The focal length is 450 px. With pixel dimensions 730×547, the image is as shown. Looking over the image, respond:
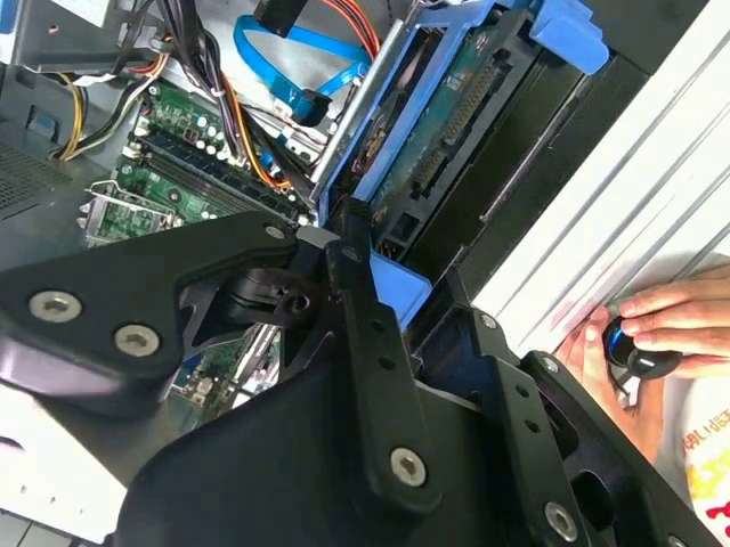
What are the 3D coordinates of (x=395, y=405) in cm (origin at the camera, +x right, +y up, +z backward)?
(0.5, -2.1, -7.2)

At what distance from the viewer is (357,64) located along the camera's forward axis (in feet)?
0.901

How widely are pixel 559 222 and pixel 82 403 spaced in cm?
40.2

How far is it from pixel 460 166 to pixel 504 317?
13.49 inches

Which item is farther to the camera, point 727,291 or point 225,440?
point 727,291

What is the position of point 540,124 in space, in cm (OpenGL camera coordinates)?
(4.6, 3.8, -11.8)

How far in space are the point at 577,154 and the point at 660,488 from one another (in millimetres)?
154

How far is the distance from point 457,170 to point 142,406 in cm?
9.7

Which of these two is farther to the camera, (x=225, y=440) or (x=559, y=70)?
(x=559, y=70)

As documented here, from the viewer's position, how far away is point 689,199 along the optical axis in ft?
1.260

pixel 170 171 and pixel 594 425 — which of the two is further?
pixel 170 171

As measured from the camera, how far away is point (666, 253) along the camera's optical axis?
406 mm

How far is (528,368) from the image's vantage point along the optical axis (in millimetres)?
116

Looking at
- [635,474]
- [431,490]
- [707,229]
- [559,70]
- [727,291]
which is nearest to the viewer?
[431,490]

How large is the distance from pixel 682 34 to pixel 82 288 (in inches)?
8.95

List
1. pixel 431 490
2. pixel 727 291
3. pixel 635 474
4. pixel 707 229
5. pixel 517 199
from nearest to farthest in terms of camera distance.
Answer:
1. pixel 431 490
2. pixel 635 474
3. pixel 517 199
4. pixel 727 291
5. pixel 707 229

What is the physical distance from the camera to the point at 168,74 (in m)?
0.349

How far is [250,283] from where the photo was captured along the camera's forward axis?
0.105 metres

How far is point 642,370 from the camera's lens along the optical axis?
398 mm

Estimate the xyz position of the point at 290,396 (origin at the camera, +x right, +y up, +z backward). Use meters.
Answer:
(-0.012, -0.020, -0.074)

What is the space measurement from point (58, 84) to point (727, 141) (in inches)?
21.26

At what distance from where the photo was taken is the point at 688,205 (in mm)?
386

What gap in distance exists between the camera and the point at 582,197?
387 mm
